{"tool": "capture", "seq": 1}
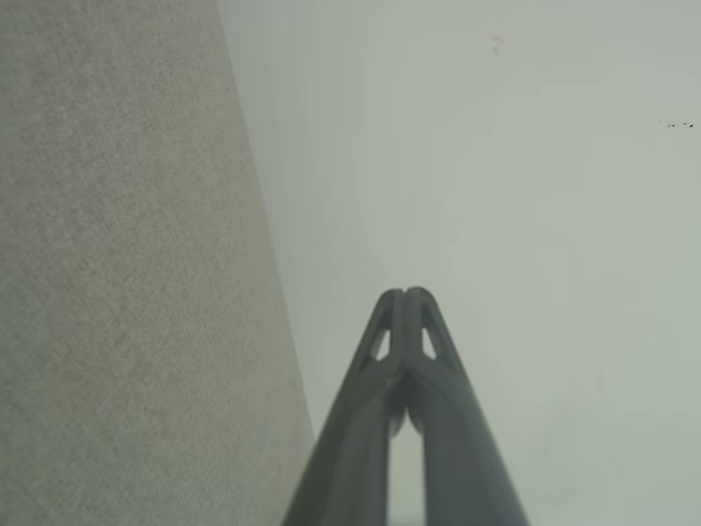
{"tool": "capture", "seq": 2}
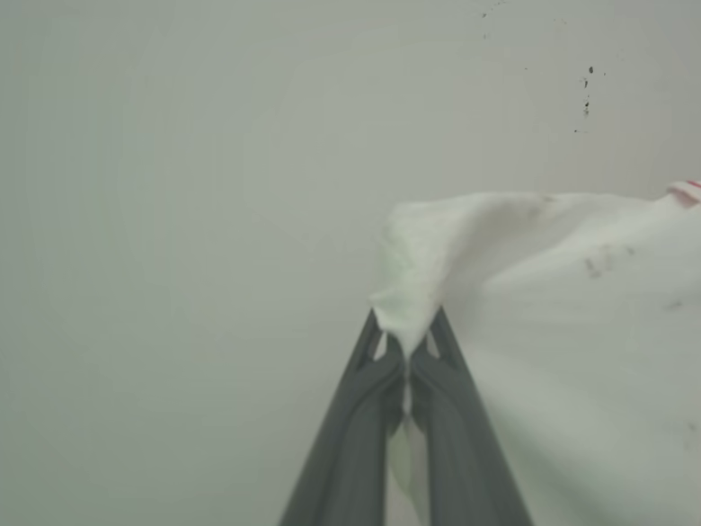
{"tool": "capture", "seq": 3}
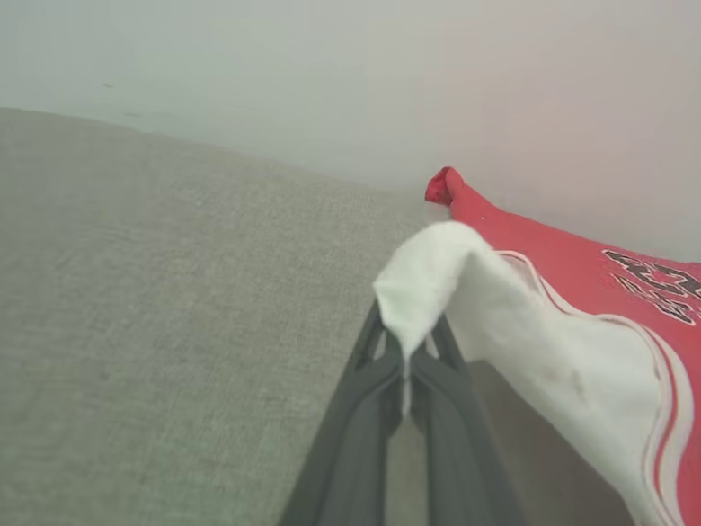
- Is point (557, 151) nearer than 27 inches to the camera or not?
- Yes.
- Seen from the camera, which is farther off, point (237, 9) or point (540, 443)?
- Point (237, 9).
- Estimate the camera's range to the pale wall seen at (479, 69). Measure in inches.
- Roughly 17 inches.
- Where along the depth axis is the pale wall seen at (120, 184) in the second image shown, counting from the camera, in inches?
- Roughly 15 inches.
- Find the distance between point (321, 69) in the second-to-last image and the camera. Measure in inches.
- Roughly 14 inches.
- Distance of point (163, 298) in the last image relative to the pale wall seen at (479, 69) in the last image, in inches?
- Roughly 15 inches.
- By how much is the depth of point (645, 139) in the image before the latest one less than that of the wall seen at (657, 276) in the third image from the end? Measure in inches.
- 10 inches.
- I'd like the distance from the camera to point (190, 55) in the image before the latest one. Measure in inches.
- Roughly 14 inches.
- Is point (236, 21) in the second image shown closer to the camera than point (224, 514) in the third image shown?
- No.
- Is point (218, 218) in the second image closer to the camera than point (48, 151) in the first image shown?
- No.
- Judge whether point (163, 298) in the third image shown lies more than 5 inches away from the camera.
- Yes.
